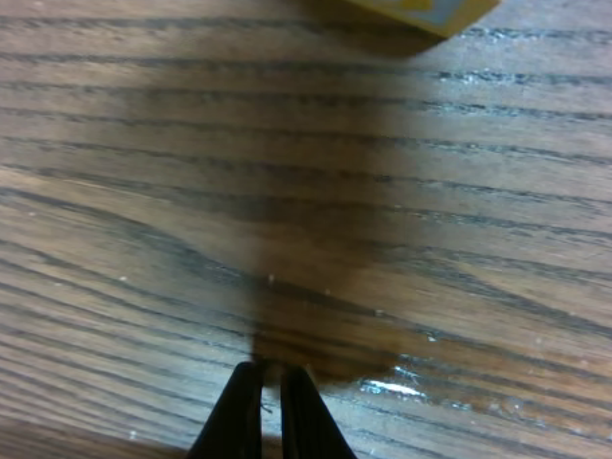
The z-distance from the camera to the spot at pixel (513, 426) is 0.098 metres.
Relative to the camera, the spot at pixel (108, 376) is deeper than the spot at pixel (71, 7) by 0.021 metres.
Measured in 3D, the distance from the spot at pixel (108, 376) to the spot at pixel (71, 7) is 0.084 metres.
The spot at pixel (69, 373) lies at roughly 0.107 metres from the camera.
